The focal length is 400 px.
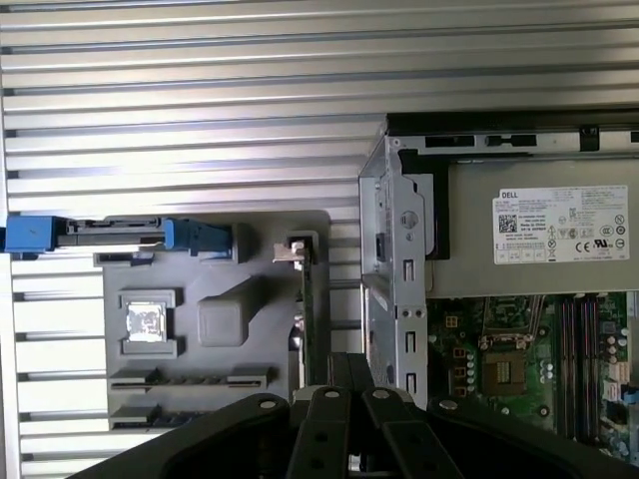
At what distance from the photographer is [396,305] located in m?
0.208

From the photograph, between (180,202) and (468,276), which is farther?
(180,202)

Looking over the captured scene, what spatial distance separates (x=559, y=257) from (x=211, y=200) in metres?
0.292

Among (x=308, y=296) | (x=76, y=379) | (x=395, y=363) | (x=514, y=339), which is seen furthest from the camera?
(x=76, y=379)

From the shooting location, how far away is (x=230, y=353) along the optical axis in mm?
373

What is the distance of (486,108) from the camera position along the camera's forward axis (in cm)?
37.4

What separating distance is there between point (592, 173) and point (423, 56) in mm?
214

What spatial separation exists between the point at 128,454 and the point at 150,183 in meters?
0.338

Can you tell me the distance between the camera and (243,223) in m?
0.365

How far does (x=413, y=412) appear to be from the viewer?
0.104 meters

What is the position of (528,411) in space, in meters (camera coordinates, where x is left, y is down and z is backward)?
(-0.196, 0.158, -0.367)

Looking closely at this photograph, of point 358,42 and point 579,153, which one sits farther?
point 358,42

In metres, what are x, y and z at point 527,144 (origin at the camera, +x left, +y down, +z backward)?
(-0.112, -0.054, -0.211)

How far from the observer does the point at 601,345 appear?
35.9cm

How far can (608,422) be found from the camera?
36.4 centimetres

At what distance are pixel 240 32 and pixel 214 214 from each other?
17.7 centimetres

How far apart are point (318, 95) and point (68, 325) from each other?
33.0 cm

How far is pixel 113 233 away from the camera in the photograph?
0.743 ft

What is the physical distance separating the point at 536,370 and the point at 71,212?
0.470 meters

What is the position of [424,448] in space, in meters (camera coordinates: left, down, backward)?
(-0.022, 0.044, -0.083)

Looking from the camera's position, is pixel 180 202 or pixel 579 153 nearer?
pixel 579 153

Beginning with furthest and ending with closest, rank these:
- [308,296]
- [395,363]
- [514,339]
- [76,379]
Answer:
[76,379] → [514,339] → [308,296] → [395,363]

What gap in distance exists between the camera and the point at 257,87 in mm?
378
